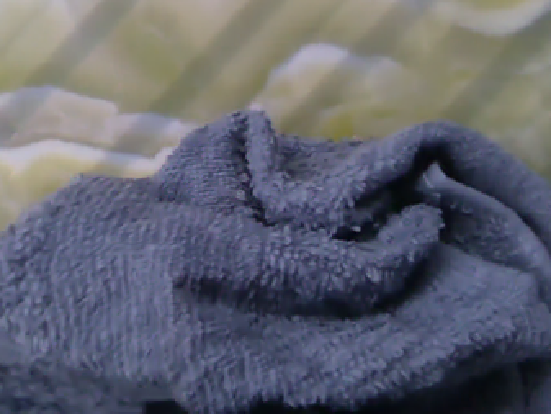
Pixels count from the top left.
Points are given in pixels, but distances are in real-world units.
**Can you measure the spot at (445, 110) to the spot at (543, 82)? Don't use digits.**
four centimetres

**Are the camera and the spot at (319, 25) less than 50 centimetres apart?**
yes

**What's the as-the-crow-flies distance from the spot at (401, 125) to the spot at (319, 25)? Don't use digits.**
five centimetres

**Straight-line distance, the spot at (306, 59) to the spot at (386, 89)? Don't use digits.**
three centimetres

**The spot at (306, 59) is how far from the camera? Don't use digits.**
twenty-seven centimetres

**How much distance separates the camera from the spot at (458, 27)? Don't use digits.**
twenty-seven centimetres

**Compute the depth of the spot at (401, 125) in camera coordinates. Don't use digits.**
twenty-seven centimetres

